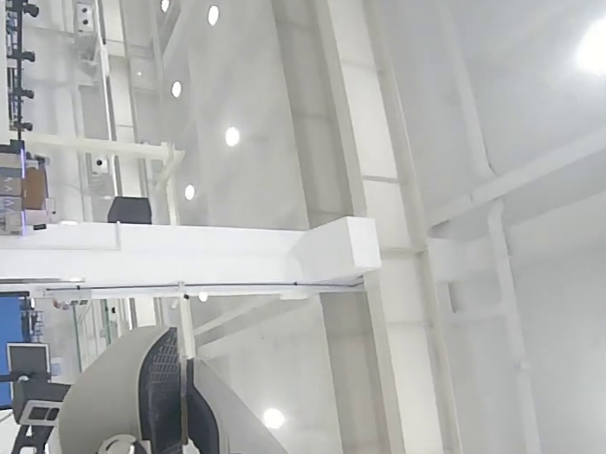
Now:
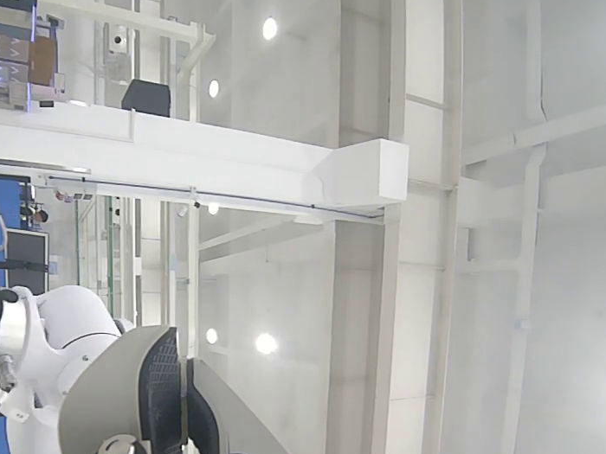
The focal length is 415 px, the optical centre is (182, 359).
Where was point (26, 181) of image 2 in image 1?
[25, 295]
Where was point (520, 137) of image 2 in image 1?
[475, 194]
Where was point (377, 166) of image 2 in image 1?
[348, 240]
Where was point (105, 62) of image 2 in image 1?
[90, 182]
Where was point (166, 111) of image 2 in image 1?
[148, 220]
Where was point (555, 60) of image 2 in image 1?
[492, 124]
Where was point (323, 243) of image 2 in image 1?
[311, 315]
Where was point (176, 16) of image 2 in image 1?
[148, 139]
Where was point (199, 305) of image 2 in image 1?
hidden
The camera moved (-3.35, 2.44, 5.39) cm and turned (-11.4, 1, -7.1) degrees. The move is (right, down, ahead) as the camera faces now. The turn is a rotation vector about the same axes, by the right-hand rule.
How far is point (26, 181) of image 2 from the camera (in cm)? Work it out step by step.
Match in image 1: (25, 295)
Lens distortion: small
Corrected for the turn = (25, 295) rotated by (11.4, -1, 7.1) degrees = (22, 185)
Parallax in x = 22 - 26 = -4 px, too small to triangulate
Estimated depth ≈ 383.9 cm
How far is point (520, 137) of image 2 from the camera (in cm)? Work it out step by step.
Match in image 1: (475, 194)
Lens distortion: too large to triangulate
Estimated depth ≈ 336.7 cm
